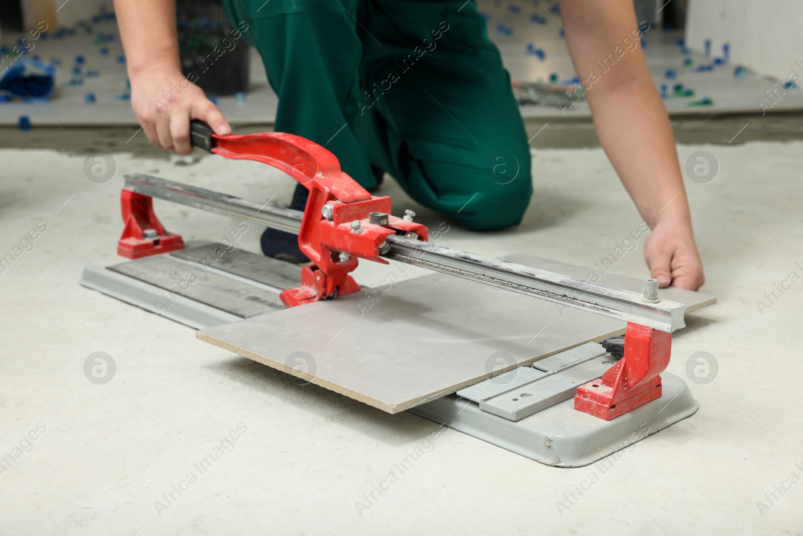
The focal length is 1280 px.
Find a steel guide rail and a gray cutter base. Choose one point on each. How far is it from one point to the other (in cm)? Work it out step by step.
Steel guide rail: pixel (441, 258), depth ≈ 141.1 cm
Gray cutter base: pixel (452, 413), depth ≈ 134.1 cm
Offset in the image plane ≈ 16.3 cm
Depth offset = 141.1 - 134.1 = 7.0 cm
Total distance = √(offset in the image plane² + depth offset²) = √(16.3² + 7.0²) = 17.7 cm
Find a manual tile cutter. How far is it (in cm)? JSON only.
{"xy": [407, 242], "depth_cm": 144.3}
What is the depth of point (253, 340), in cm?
143.2
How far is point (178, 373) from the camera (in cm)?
146.7
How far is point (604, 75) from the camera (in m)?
1.748
